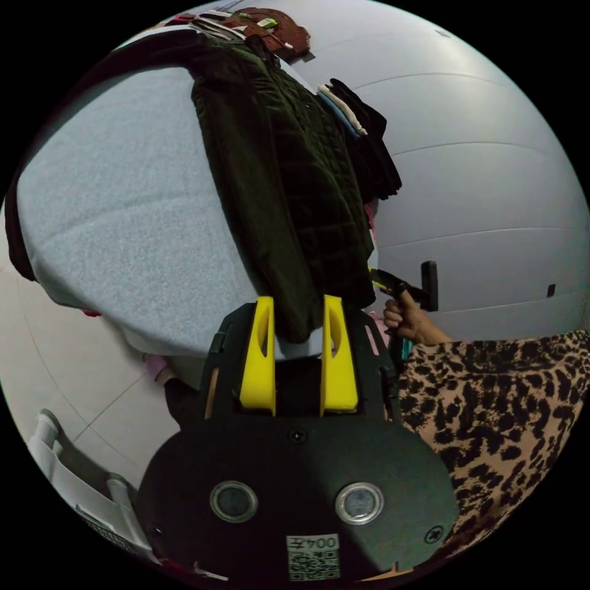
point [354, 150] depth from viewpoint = 0.598 meters
